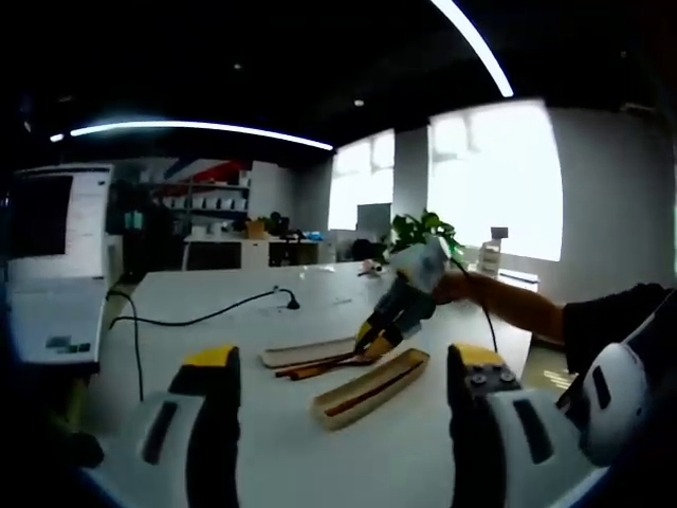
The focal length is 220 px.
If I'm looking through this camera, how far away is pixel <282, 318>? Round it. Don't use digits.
Fifty-five centimetres

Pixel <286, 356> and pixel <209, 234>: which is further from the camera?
Pixel <209, 234>

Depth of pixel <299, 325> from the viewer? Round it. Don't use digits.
Fifty-two centimetres

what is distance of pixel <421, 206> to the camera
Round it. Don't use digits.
Two hundred eighty-one centimetres

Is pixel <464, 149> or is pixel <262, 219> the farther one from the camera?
Pixel <262, 219>

